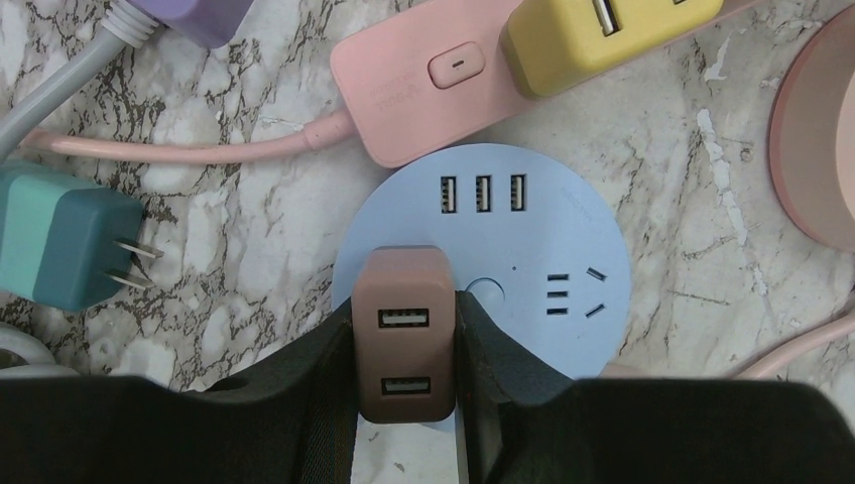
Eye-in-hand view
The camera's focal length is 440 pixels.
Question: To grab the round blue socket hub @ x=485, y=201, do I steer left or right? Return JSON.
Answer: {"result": "right"}

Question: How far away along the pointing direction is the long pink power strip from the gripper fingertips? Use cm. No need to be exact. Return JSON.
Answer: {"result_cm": 5}

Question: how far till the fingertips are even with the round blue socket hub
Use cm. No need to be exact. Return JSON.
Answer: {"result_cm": 3}

